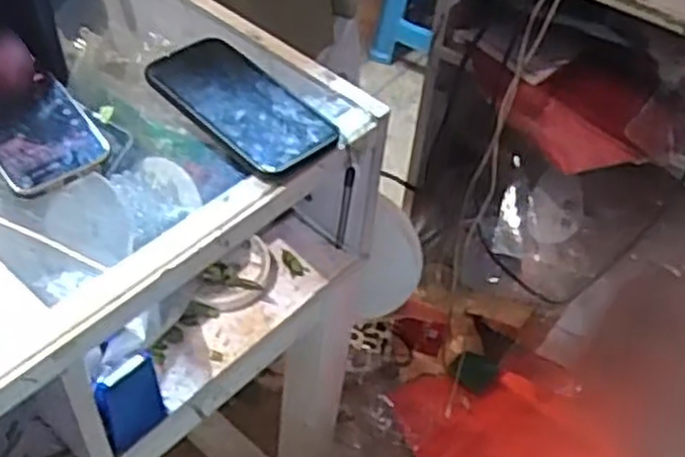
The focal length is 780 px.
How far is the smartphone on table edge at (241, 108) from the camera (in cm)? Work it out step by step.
Edge pixels: (169, 53), (310, 162)
Actual size ≈ 13.8 cm
Size in the image = sqrt((310 - 169)^2 + (162 - 53)^2) = 178 px
Distance = focal length * actual size / size in the image = 780 * 13.8 / 178 = 60.5 cm
